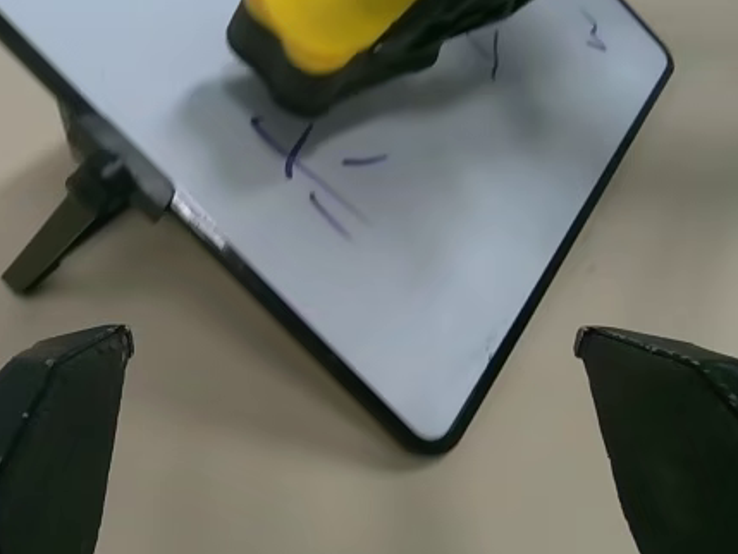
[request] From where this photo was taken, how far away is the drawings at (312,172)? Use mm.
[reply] Roughly 205 mm from the viewpoint.
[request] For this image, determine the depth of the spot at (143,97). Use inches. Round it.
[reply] I'd say 7 in.
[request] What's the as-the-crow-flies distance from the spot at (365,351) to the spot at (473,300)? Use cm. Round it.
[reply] The distance is about 4 cm.
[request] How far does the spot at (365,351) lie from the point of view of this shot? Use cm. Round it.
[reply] Approximately 19 cm.
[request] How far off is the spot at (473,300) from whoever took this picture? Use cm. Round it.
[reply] Roughly 22 cm.
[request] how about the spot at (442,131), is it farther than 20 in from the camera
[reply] No.
